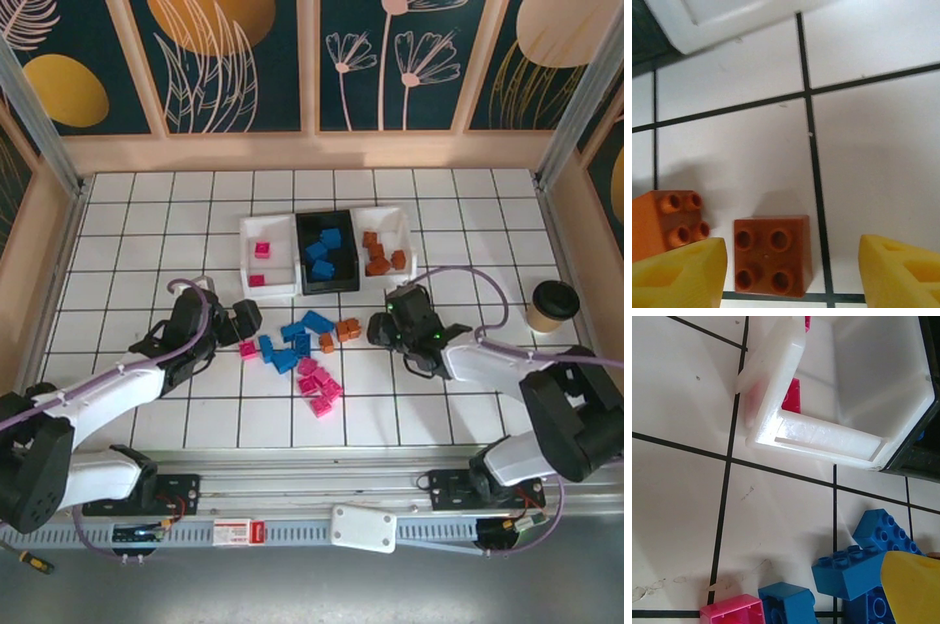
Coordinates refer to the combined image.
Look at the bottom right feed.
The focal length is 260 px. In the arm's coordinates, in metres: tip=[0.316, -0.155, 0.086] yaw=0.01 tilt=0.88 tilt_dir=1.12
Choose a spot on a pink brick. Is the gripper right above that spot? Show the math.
Pink brick: at (733, 613)
Where the gripper would land: (692, 557)
Error right in the picture: about 0.021 m
Error up in the picture: about -0.030 m
Picture right, in the arm's axes = (cos(yaw), sin(yaw)) = (cos(0.01), sin(0.01)) = (1.000, 0.010)
Picture up, in the arm's axes = (-sin(yaw), cos(yaw)) = (-0.010, 1.000)
Move = error right * picture right + error up * picture up = 0.021 * (1.000, 0.010) + (-0.030) * (-0.010, 1.000) = (0.021, -0.030) m
Goal = tip + move = (0.316, -0.155) + (0.021, -0.030) = (0.337, -0.185) m
Distance to move = sqrt(0.021^2 + (-0.030)^2) = 0.037 m
Lined up (within 0.02 m)? 0.037 >= 0.02, so no
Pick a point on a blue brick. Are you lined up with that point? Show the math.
Blue brick: at (786, 605)
Where the gripper would land: (692, 557)
Error right in the picture: about 0.047 m
Error up in the picture: about -0.026 m
Picture right, in the arm's axes = (cos(yaw), sin(yaw)) = (cos(0.01), sin(0.01)) = (1.000, 0.010)
Picture up, in the arm's axes = (-sin(yaw), cos(yaw)) = (-0.010, 1.000)
Move = error right * picture right + error up * picture up = 0.047 * (1.000, 0.010) + (-0.026) * (-0.010, 1.000) = (0.047, -0.026) m
Goal = tip + move = (0.316, -0.155) + (0.047, -0.026) = (0.363, -0.181) m
Distance to move = sqrt(0.047^2 + (-0.026)^2) = 0.054 m
Lined up (within 0.02 m)? 0.054 >= 0.02, so no
